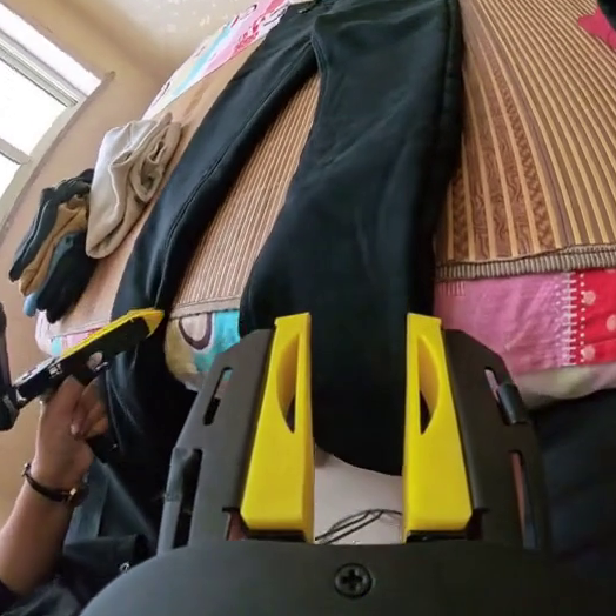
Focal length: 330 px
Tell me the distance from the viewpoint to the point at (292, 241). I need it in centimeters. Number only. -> 23.6
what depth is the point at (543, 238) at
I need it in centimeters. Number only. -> 15.0
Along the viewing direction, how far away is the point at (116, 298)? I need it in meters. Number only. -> 0.414
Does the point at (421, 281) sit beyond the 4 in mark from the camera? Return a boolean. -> true
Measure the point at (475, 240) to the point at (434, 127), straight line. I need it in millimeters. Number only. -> 95
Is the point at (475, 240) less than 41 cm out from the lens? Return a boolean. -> true
